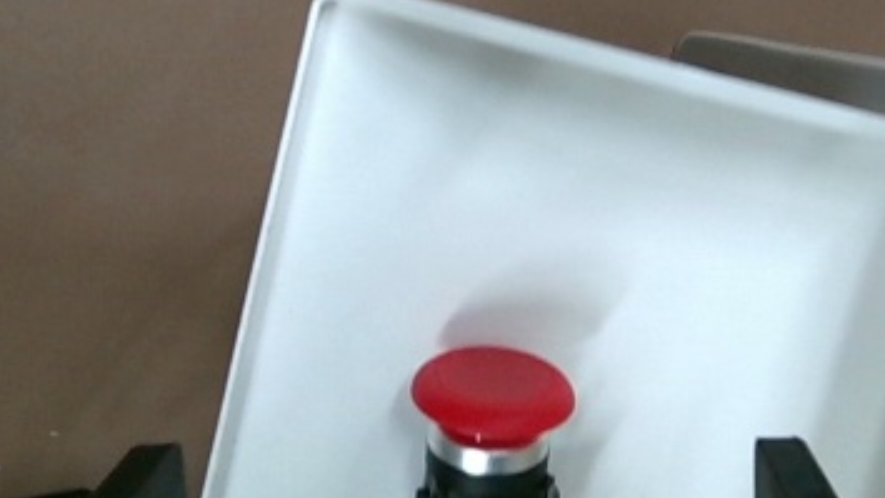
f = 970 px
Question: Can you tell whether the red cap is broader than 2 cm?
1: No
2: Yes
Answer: 2

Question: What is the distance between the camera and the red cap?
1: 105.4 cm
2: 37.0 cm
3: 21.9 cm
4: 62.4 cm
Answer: 3

